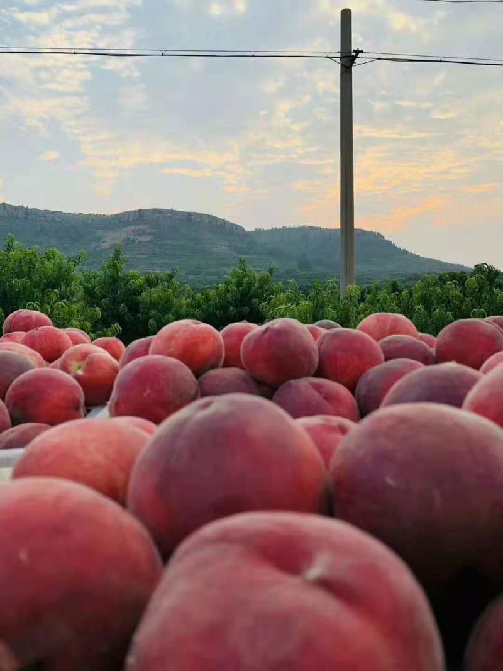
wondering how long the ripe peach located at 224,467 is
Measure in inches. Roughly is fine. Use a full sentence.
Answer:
Tip to tip, the ripe peach located at 224,467 measures about 3 in.
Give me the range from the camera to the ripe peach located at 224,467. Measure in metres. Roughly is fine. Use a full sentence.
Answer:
The estimated depth of the ripe peach located at 224,467 from the camera is 0.42 m.
